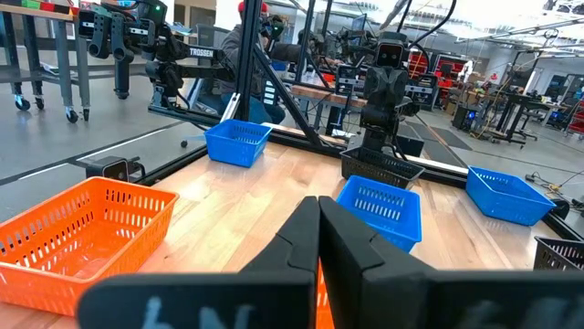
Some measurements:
In camera coordinates, the point at [483, 39] has a depth of 4.41 meters.
From the lens, the point at [24, 75] is about 2.72 meters away.
The nearer to the camera, of the point at [51, 51] and the point at [478, 18], is the point at [51, 51].
The depth at the point at [515, 109] is 4.99 meters.
